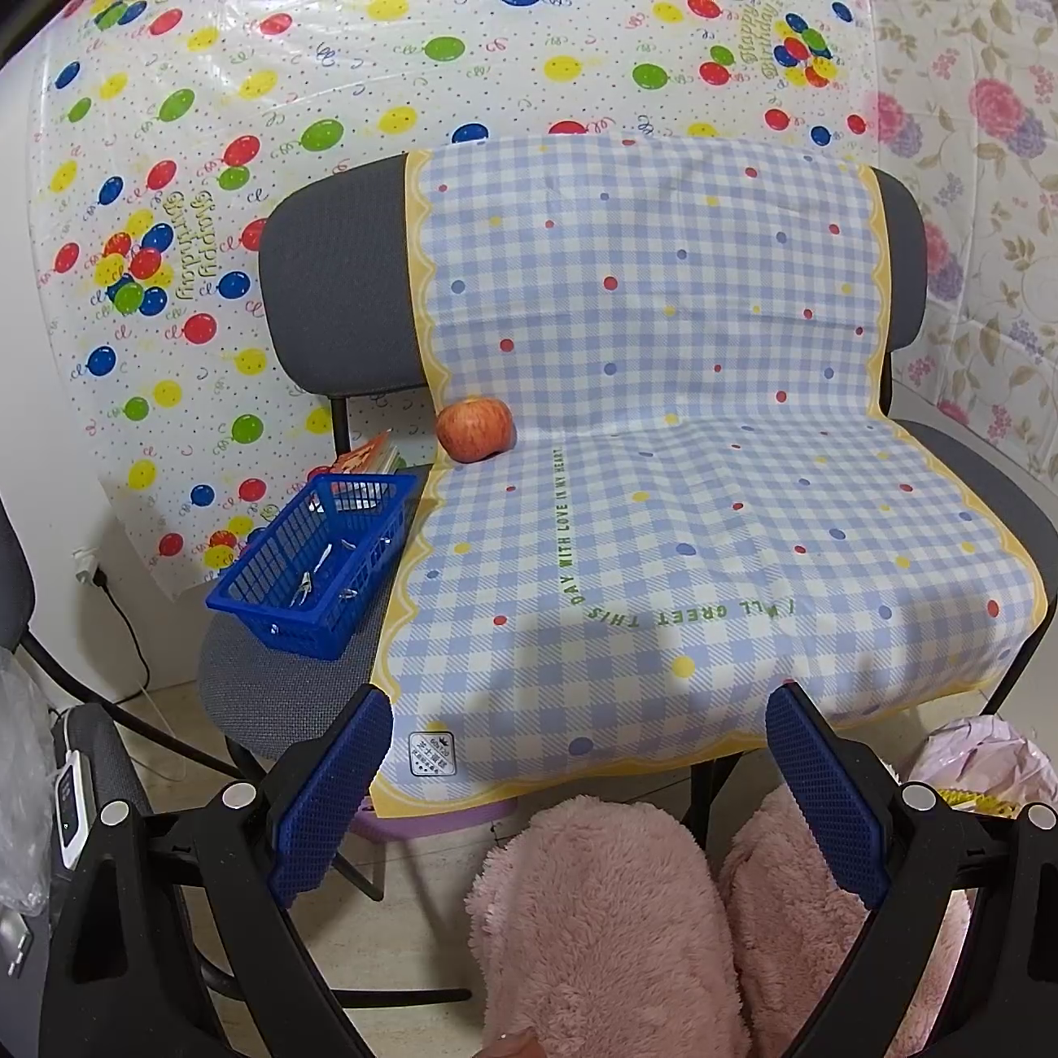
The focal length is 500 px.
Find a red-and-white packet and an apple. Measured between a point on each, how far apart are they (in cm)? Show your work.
Red-and-white packet: pixel (365, 454), depth ≈ 50.9 cm
Apple: pixel (476, 430), depth ≈ 49.5 cm
Gap in the image plane ≈ 13.1 cm
Depth gap = 50.9 − 49.5 = 1.4 cm
Total distance = √(gap in the image plane² + depth gap²) = √(13.1² + 1.4²) = 13.2 cm
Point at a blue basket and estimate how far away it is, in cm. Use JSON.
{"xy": [320, 562], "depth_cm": 39.7}
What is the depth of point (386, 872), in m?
0.643
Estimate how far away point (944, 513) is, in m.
0.396
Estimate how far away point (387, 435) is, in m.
0.529
